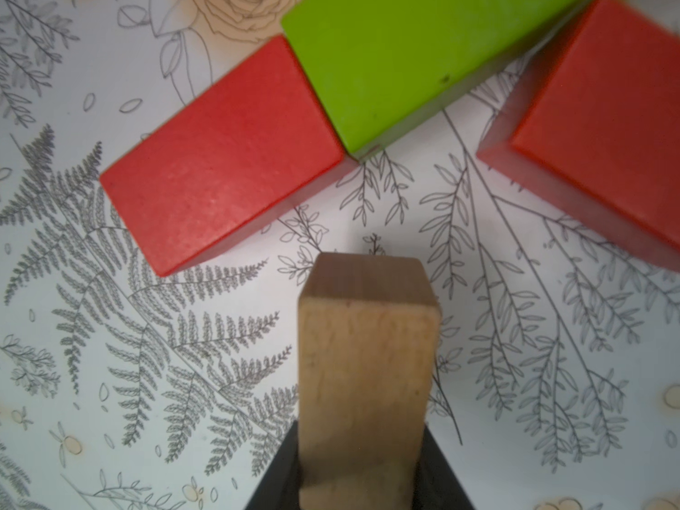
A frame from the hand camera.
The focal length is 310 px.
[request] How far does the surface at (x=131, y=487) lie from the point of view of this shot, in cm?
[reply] 13.9 centimeters
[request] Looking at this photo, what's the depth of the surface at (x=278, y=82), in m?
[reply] 0.070 meters
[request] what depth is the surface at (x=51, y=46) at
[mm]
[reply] 108 millimeters
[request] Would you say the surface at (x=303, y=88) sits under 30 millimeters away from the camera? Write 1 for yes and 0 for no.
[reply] 0
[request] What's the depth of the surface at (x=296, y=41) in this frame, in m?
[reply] 0.067 meters
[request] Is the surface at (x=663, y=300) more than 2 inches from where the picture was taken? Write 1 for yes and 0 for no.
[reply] 1
